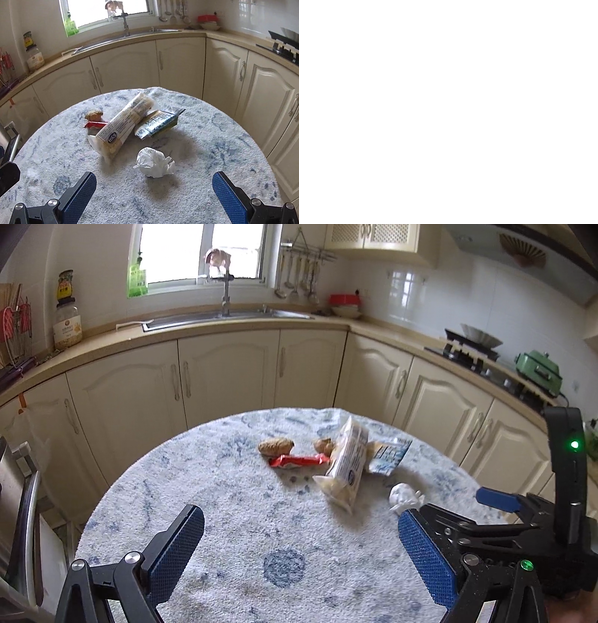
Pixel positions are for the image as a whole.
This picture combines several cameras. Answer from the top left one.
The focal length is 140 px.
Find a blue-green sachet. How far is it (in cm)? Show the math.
Location: (158, 122)
Edges: (134, 131), (185, 109)
Span in the image = sqrt((185 - 134)^2 + (131 - 109)^2) = 56 px
Physical span ≈ 8.4 cm
Distance from the camera = focal length * physical span / span in the image = 140 * 8.4 / 56 = 21.0 cm
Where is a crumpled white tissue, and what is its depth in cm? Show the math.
Location: (155, 162)
Edges: (136, 157), (174, 172)
Span in the image = sqrt((174 - 136)^2 + (172 - 157)^2) = 41 px
Physical span ≈ 4.9 cm
Distance from the camera = focal length * physical span / span in the image = 140 * 4.9 / 41 = 16.7 cm
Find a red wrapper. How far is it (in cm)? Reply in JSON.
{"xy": [95, 124], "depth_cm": 23.6}
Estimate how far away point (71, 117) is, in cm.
29.4
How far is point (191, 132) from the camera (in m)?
0.22
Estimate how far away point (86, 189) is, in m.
0.09
